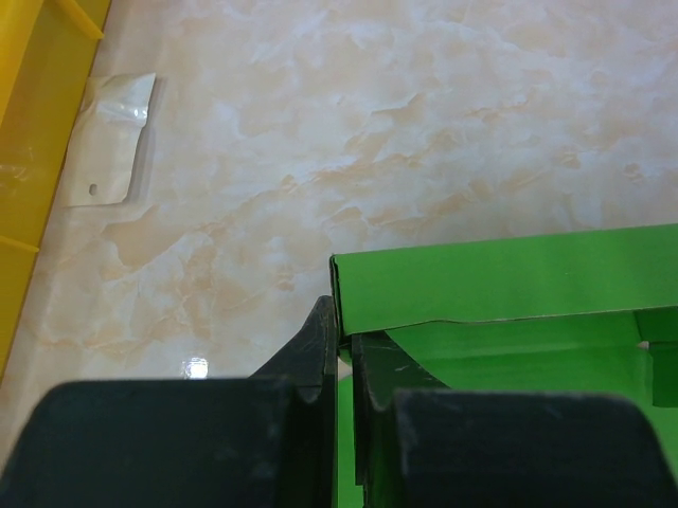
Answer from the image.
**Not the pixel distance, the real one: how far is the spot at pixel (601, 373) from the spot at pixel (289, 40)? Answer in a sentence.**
It's about 22.5 centimeters.

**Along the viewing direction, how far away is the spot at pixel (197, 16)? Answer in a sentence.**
The camera is 24.0 centimeters from the spot at pixel (197, 16).

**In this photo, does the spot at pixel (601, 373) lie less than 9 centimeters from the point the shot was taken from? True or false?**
false

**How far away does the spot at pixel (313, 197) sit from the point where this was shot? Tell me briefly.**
20.5 centimeters, roughly.

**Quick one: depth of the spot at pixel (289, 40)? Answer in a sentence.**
The spot at pixel (289, 40) sits about 23.0 centimeters away.

